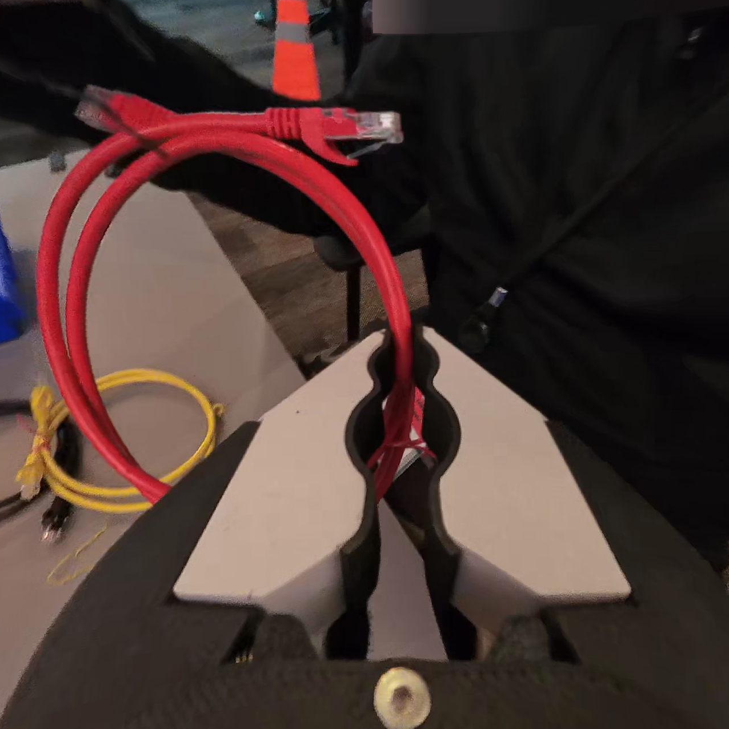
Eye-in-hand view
Input: Say how much deeper the surface at (234, 300) sits than the surface at (453, 518). (in inches) Tell me briefly.
Output: Roughly 18.7 inches farther from the camera.
Input: How much distance separates the camera from the surface at (90, 174), in inches? Tell me briefly.
Output: Depth: 6.1 inches.
Input: Which is at less depth: the surface at (489, 323) or the surface at (190, 511)? Answer in a sentence.
Output: It's the surface at (190, 511).
